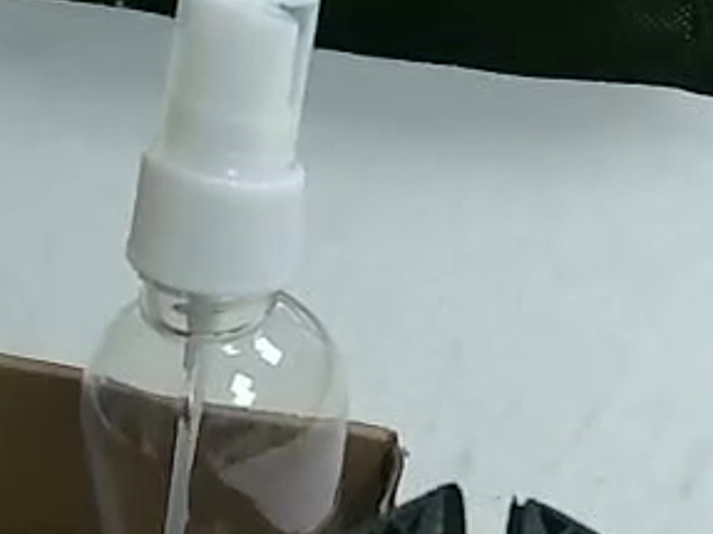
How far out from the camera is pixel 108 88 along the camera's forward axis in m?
0.420

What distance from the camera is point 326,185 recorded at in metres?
0.379

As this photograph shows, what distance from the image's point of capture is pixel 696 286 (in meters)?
0.346

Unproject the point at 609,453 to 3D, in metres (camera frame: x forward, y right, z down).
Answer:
(0.286, 0.066, 0.049)

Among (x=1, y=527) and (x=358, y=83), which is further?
(x=358, y=83)

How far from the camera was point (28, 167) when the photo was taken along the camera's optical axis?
377 mm

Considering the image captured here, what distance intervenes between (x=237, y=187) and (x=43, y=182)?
23.2 cm

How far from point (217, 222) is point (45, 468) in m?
0.110

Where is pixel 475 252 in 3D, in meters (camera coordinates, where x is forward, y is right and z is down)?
(0.354, 0.037, -0.005)

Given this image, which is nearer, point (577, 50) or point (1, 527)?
point (1, 527)

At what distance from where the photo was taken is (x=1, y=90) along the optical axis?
0.414 metres

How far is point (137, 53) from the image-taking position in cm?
44.2

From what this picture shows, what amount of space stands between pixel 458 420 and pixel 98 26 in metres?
0.243

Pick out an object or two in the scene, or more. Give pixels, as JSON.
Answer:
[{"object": "capped bottle", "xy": [217, 373]}]

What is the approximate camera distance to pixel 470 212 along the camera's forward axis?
0.371 metres

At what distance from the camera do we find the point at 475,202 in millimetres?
377

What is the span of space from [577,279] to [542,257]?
1.5 cm

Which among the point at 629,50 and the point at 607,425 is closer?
the point at 607,425
